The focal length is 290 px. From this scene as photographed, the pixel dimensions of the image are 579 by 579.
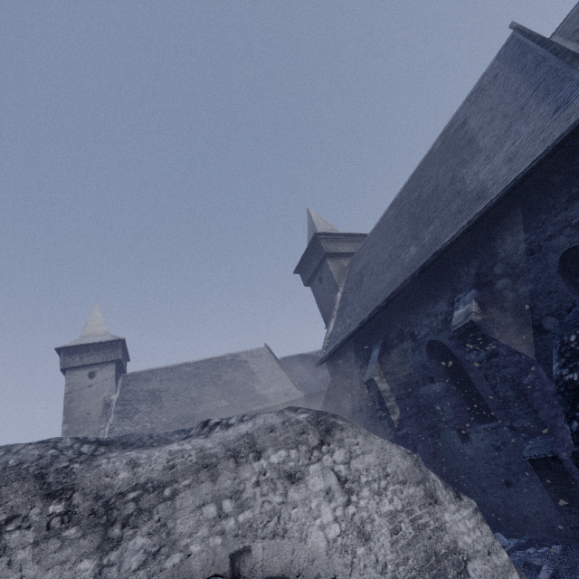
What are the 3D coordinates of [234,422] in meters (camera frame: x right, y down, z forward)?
(-0.56, 1.36, 2.97)

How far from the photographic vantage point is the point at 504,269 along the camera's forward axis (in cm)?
719

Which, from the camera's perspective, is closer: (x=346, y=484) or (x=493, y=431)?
(x=346, y=484)

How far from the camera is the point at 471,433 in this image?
8320 millimetres

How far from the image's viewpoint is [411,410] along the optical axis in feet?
32.4

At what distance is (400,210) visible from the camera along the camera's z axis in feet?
45.2

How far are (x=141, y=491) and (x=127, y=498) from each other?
11 cm

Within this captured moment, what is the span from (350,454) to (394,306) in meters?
8.50

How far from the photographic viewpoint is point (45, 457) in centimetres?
235

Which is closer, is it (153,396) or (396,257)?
(396,257)

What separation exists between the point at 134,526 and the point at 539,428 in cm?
725

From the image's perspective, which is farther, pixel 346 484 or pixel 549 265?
pixel 549 265

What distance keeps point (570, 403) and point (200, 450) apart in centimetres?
397

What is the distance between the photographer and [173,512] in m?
2.29

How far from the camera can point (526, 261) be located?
6738mm

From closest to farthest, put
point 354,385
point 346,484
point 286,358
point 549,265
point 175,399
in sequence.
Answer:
point 346,484 < point 549,265 < point 354,385 < point 175,399 < point 286,358

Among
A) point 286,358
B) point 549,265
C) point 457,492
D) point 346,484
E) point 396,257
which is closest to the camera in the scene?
point 346,484

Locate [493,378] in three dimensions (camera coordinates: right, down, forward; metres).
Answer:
(4.64, 2.03, 6.59)

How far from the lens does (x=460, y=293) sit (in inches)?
320

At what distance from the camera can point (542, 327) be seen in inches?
259

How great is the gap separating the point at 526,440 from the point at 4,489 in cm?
820

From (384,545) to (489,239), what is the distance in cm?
747

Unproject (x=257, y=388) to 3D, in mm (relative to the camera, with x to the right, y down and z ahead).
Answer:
(-2512, 7747, 22641)
